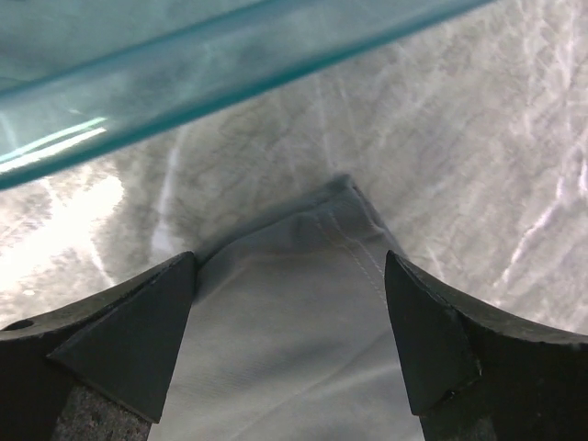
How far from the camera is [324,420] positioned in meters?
0.191

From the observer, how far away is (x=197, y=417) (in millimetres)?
173

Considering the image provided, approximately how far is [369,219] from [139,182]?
10.0 cm

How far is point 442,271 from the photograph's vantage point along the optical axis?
0.611ft

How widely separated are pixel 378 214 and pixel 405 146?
0.109ft

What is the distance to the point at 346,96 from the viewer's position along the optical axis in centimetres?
15.3

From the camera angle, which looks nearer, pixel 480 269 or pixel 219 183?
pixel 219 183

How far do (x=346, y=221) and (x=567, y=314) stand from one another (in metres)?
0.160

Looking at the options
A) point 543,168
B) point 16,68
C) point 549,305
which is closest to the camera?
point 16,68

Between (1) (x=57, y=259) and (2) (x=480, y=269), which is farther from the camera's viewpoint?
(2) (x=480, y=269)

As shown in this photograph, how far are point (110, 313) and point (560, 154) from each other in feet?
0.704

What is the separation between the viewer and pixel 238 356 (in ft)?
0.558

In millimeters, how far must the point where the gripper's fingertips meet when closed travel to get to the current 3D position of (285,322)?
38

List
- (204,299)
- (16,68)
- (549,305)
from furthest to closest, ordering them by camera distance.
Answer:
(549,305) → (204,299) → (16,68)

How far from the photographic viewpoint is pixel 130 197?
0.143m

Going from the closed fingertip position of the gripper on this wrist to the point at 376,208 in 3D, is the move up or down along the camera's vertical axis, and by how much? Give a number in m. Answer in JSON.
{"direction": "up", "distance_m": 0.023}

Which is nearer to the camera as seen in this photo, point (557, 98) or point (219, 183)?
point (219, 183)

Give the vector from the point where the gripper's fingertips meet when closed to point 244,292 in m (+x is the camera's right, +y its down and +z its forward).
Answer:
(-0.020, 0.015, 0.013)

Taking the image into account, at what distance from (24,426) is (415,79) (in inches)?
6.65

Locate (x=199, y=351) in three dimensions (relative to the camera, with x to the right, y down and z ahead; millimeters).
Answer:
(-46, 61, 165)

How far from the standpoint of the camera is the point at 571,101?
18.0cm

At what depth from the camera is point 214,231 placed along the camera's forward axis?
6.05 inches

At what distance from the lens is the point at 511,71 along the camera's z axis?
0.169 m

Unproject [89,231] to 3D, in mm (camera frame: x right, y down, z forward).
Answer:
(-84, 5, 142)

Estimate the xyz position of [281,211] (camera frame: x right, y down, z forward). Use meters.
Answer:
(-0.009, -0.003, 0.159)

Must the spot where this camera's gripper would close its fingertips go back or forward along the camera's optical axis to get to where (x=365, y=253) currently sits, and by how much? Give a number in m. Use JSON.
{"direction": "forward", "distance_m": 0.022}

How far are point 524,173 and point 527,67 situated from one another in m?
0.051
